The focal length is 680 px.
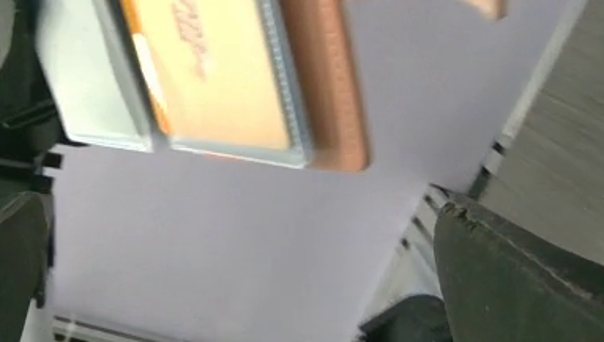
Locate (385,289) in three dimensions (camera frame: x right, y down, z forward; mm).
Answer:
(95, 137, 818)

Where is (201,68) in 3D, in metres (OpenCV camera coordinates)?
(-0.027, -0.027, 0.177)

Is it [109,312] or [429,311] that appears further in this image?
[109,312]

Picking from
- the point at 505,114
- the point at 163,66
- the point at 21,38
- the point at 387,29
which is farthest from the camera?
the point at 505,114

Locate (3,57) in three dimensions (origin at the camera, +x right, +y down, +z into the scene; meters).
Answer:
(-0.106, -0.040, 0.232)

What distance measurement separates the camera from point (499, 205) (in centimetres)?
66.6

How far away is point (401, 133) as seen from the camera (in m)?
0.76

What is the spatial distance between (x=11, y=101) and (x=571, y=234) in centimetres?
45.5

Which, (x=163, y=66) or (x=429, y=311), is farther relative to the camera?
(x=429, y=311)

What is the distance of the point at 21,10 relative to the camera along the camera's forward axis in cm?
21.2

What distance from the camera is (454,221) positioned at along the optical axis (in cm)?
14.0

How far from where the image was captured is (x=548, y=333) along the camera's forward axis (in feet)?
0.32

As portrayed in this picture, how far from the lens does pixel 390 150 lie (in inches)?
30.16

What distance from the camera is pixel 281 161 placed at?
171 millimetres

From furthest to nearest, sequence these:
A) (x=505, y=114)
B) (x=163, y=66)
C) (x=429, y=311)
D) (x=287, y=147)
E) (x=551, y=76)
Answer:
(x=505, y=114) → (x=551, y=76) → (x=429, y=311) → (x=163, y=66) → (x=287, y=147)

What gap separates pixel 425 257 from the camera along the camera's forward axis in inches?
29.65

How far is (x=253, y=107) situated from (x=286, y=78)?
1.5 centimetres

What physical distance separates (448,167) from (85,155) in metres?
0.40

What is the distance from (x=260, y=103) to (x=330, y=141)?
19 mm

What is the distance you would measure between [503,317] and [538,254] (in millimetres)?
12

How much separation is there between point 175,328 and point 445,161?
0.37m

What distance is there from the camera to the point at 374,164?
2.523ft
